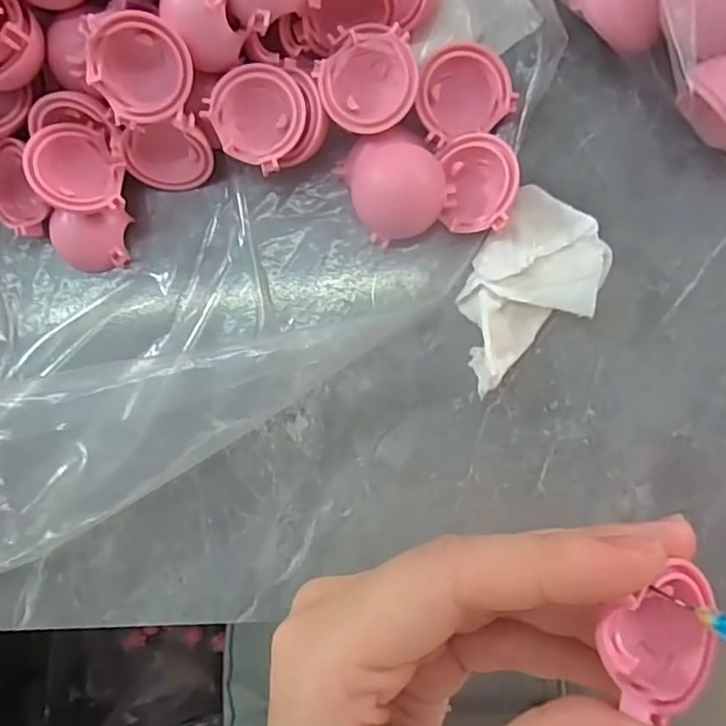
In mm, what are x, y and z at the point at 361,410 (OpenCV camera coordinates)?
(-1, 16, 204)

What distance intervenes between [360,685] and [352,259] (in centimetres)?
12.7

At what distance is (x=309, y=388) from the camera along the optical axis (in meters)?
0.205

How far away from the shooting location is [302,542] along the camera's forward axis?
204 millimetres

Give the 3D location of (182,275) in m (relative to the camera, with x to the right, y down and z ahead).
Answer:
(-0.063, -0.031, 0.208)

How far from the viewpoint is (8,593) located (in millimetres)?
210

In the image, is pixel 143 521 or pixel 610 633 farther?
pixel 143 521

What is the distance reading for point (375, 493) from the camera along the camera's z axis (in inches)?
7.97

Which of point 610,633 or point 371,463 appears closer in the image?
point 610,633

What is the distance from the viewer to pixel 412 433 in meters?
0.202

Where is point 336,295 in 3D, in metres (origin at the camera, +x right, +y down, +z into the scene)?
(-0.009, -0.023, 0.205)

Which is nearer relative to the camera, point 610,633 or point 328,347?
point 610,633

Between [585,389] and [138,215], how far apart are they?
162 millimetres

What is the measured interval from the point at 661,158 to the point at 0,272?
22.7cm

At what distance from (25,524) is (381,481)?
0.380ft

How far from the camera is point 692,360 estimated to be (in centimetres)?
19.5

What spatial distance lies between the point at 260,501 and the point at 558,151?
15.2cm

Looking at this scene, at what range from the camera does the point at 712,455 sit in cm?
19.4

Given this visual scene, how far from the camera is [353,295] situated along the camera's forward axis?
0.672 ft

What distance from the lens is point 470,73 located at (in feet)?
0.637

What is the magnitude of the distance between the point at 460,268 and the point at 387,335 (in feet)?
0.105
